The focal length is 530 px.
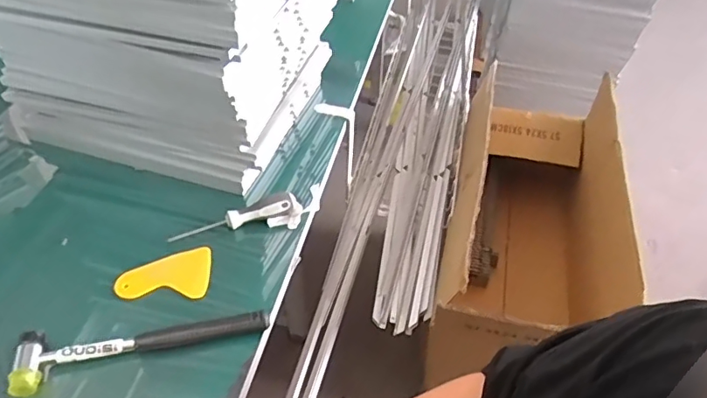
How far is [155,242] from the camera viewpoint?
0.852m

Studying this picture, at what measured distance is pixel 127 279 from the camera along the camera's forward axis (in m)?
0.609

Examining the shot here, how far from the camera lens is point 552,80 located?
1.484 m

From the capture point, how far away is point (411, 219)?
945mm

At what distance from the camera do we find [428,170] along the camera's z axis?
100.7 cm

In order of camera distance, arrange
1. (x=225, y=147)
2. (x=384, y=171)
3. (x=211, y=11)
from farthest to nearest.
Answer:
(x=384, y=171) → (x=225, y=147) → (x=211, y=11)

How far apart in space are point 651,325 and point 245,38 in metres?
0.528

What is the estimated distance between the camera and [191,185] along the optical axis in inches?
29.04

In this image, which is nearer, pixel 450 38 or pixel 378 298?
pixel 378 298

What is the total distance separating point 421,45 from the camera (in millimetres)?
1347

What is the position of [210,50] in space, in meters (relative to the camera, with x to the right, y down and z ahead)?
(-0.143, -0.148, 0.541)

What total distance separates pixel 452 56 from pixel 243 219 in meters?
0.827

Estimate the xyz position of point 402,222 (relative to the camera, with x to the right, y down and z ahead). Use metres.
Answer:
(0.087, 0.042, 0.939)

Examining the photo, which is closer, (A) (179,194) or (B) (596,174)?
(A) (179,194)

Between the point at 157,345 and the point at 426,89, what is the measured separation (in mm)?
854

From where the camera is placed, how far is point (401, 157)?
1.037 m

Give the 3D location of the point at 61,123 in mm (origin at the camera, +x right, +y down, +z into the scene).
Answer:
(-389, -100, 729)

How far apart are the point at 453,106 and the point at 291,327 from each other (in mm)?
661

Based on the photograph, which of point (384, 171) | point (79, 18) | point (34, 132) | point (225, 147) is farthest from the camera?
point (384, 171)

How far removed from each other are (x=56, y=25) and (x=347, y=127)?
421 millimetres

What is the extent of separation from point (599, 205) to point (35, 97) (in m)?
1.019

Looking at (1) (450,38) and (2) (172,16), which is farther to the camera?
(1) (450,38)

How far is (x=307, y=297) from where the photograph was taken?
4.099ft
